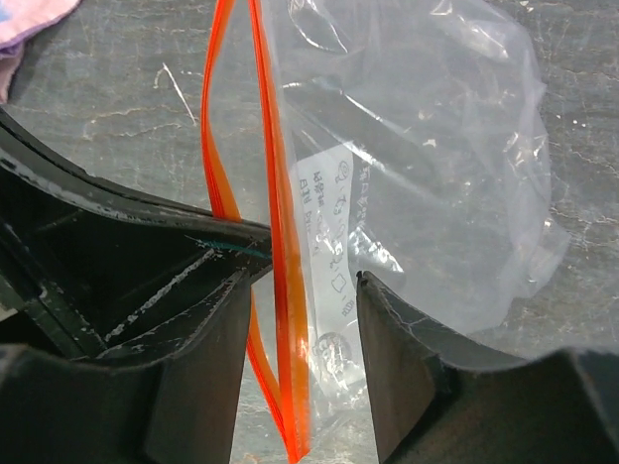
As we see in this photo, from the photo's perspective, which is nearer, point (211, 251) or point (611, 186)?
point (211, 251)

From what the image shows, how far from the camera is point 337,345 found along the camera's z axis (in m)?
0.328

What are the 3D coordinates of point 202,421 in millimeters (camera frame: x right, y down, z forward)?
(-23, 40, 82)

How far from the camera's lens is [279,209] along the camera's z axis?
16.1cm

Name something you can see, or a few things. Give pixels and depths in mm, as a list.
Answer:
- zip-top bag [427, 142]: 330 mm

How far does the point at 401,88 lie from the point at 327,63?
6.8 centimetres

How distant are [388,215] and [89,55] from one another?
0.321 meters

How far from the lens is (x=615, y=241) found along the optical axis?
0.310 meters

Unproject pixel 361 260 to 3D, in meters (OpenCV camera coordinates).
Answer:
(0.044, 0.024, 0.330)

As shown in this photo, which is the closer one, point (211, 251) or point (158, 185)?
point (211, 251)

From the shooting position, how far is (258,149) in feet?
1.130

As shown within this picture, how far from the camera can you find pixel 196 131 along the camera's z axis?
0.351 meters

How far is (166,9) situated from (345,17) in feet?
0.556

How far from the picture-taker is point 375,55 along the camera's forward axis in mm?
338

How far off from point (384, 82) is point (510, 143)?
0.386 ft

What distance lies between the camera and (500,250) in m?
0.319

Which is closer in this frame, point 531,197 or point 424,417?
point 424,417

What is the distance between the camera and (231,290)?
120 millimetres
